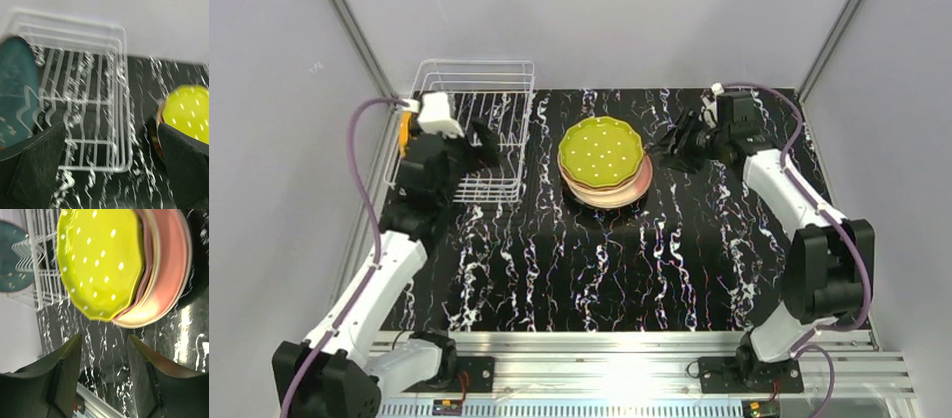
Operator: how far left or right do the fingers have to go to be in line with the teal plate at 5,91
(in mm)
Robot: 194 mm left.
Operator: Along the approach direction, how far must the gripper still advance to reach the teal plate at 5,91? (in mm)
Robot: 131 mm.
